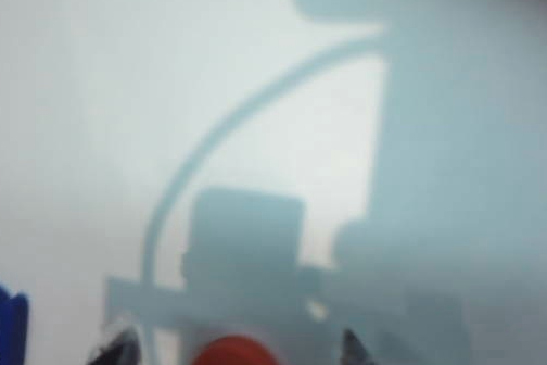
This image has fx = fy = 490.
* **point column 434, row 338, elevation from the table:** 0 mm
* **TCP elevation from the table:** 26 mm
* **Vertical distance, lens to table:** 109 mm
